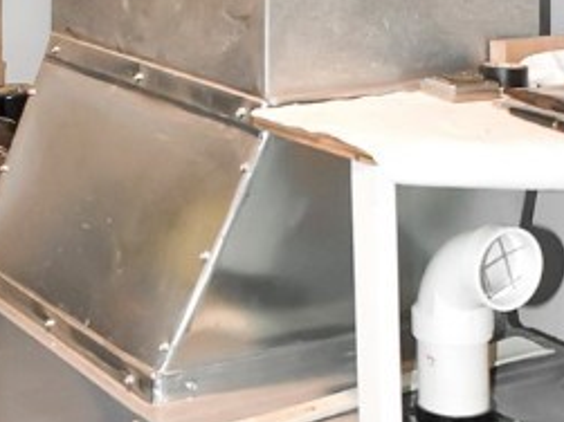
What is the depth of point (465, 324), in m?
1.060
